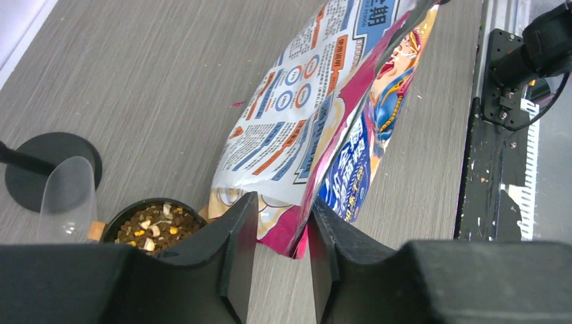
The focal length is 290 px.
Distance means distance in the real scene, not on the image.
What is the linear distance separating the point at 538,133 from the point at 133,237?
685 millimetres

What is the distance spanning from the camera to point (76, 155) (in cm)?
38.7

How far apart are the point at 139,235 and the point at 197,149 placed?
0.464 ft

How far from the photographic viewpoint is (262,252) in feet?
1.340

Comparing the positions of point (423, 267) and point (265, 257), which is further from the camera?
point (265, 257)

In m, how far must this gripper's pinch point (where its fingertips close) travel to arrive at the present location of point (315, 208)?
0.035

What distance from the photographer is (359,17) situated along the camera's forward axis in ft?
0.795

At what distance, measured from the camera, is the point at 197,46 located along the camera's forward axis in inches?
18.51

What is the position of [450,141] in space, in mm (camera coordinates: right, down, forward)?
(282, -36, 498)

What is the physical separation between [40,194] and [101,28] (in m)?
0.266

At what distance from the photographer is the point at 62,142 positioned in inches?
15.32

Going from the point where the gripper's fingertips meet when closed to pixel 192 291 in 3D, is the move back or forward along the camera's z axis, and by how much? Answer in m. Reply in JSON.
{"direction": "back", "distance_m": 0.097}

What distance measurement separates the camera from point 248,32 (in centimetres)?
49.0

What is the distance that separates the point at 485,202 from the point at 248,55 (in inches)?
18.15

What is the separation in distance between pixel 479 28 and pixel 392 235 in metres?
0.467

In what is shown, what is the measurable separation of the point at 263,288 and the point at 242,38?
39.2 centimetres

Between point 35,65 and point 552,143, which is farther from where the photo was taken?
point 552,143

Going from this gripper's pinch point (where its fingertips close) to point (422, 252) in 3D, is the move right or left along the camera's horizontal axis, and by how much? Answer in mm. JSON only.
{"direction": "right", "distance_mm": 19}

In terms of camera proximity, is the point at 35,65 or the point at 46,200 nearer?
the point at 46,200

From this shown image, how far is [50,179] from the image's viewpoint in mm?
348

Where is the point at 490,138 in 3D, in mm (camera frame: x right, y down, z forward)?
(359, -43, 508)

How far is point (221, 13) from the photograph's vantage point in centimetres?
49.1

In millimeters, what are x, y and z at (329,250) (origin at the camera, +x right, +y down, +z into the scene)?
(12, 24, 78)

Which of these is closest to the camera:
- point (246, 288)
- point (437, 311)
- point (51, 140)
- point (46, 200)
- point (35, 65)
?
point (437, 311)

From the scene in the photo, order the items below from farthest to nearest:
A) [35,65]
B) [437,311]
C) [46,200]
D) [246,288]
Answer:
[35,65]
[46,200]
[246,288]
[437,311]

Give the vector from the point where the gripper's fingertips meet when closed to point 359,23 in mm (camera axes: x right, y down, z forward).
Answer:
(64, -134, 92)

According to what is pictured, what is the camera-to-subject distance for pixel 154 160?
0.417m
